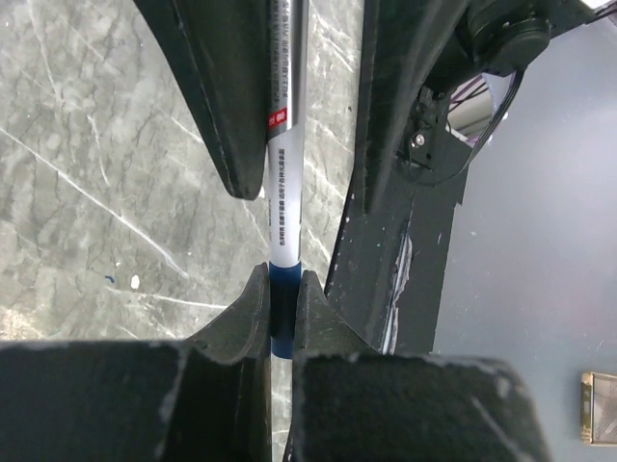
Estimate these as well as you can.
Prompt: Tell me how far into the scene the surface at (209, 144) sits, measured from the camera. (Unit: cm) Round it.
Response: 9

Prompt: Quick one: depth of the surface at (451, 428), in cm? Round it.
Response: 3

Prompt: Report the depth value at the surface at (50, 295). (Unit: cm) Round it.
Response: 22

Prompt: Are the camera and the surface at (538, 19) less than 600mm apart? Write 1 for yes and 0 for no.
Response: 1

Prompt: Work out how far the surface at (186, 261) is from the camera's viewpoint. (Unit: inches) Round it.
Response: 10

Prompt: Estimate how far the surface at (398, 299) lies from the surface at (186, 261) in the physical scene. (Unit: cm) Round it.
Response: 18

